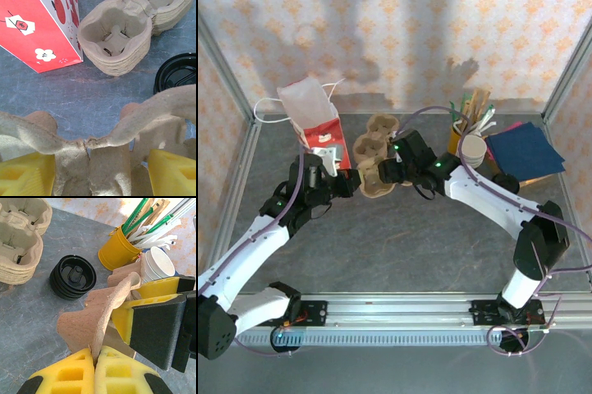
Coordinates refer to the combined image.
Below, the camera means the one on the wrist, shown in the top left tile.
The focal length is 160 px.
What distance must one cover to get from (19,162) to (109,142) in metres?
0.04

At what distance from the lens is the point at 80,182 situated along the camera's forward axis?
7.7 cm

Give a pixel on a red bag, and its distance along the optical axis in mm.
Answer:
(22, 28), 230 mm

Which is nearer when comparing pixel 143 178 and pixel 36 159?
pixel 36 159

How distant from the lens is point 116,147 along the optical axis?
0.07 meters

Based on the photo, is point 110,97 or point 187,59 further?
point 110,97

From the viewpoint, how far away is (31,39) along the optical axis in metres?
0.25

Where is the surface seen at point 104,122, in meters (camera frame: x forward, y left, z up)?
(0.296, -0.012, -0.045)

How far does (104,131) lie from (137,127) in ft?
0.76

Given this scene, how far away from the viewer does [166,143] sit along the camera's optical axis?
10.6 centimetres

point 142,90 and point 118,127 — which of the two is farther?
point 142,90

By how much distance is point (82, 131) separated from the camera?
302mm

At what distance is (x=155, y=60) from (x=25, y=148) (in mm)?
276

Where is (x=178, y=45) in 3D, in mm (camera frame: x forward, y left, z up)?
(301, -156, 101)

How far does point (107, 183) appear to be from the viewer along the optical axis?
7.3 centimetres

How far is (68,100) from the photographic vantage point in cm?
32.8

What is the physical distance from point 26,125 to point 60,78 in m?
0.30

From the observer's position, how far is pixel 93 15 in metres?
0.26
